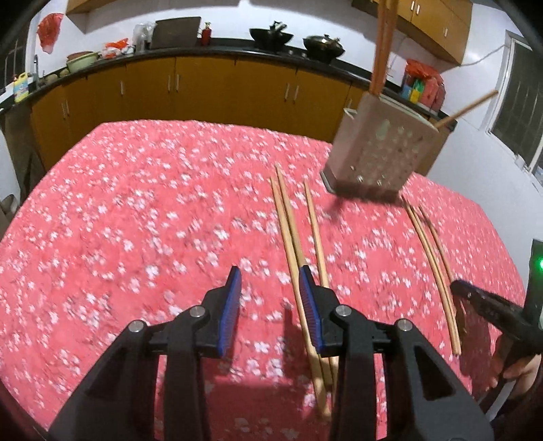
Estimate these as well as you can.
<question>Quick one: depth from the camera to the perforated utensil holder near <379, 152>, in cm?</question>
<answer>22.7 centimeters</answer>
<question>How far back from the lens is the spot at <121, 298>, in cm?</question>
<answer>12.6 centimeters</answer>
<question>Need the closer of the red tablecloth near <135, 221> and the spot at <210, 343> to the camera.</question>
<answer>the spot at <210, 343></answer>
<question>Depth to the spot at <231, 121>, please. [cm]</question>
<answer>126.4 centimeters</answer>
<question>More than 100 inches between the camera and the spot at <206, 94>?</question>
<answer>nope</answer>
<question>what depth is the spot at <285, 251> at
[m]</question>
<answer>0.194 meters</answer>
